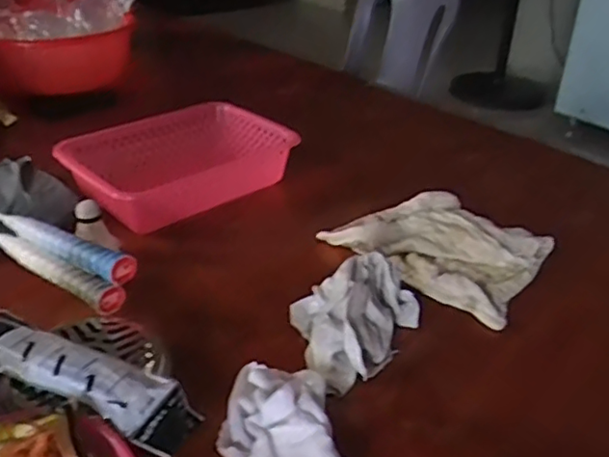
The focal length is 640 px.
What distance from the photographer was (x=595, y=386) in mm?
1032

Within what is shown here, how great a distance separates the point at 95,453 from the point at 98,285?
0.631 feet

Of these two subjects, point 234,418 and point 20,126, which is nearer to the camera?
point 234,418

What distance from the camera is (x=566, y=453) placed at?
2.012ft

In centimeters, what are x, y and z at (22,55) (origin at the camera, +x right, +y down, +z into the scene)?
(-51.3, -31.5, 116.0)

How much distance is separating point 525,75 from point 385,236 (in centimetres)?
179.3

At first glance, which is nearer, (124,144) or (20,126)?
(124,144)

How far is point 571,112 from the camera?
85.09 inches

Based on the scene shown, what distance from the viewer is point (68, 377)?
1.747ft

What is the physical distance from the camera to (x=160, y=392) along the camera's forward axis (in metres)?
0.523

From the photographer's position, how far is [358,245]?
78.6 cm

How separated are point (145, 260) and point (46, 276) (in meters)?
0.143

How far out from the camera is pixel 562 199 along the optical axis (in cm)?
80.1

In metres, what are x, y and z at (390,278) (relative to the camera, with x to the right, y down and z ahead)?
(0.092, 0.053, 0.683)

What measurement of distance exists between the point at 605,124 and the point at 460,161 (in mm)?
1396

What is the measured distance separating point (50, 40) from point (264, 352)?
818 millimetres

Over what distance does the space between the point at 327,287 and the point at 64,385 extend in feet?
0.938

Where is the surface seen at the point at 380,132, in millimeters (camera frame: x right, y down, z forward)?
(141, -178, 1186)

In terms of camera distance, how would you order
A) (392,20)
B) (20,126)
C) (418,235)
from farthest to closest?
(392,20) > (20,126) > (418,235)

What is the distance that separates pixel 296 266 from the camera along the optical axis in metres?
0.775

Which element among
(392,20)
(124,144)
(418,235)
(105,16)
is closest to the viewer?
(418,235)

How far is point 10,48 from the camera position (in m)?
1.154

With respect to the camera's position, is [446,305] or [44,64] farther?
[44,64]
